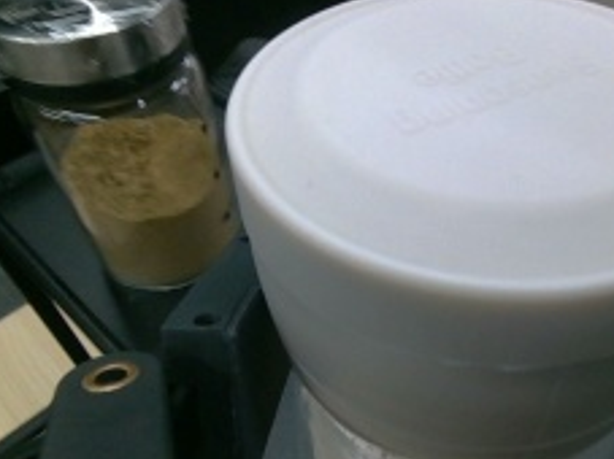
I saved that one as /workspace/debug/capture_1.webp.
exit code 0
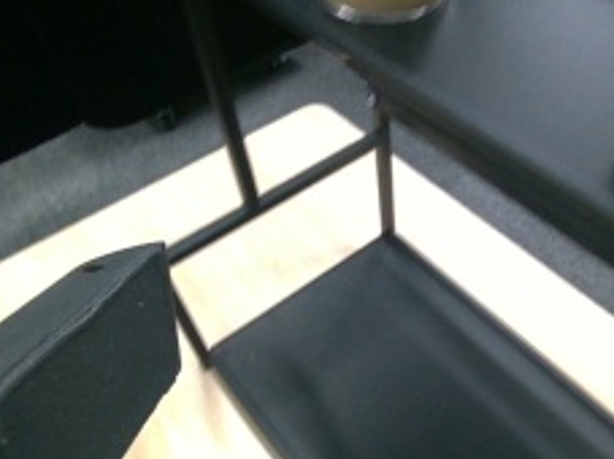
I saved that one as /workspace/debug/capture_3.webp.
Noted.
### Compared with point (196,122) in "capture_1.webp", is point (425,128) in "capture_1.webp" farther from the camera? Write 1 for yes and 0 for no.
0

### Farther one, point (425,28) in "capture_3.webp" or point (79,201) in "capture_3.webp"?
Point (79,201) in "capture_3.webp" lies farther out.

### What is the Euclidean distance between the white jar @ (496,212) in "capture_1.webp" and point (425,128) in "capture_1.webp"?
1.4 centimeters

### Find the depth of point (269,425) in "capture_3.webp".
I'd say 43.0 centimeters.

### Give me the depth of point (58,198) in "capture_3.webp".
The depth is 160.9 centimeters.

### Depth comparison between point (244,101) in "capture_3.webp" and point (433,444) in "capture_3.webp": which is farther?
Point (244,101) in "capture_3.webp".

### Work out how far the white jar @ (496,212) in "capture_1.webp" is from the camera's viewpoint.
5.3 centimeters from the camera.

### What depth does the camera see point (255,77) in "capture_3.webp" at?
Looks like 169.8 centimeters.

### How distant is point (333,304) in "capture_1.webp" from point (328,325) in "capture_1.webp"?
About 0.4 centimeters apart.

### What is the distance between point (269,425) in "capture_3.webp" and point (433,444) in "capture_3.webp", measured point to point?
My estimate is 11.8 centimeters.

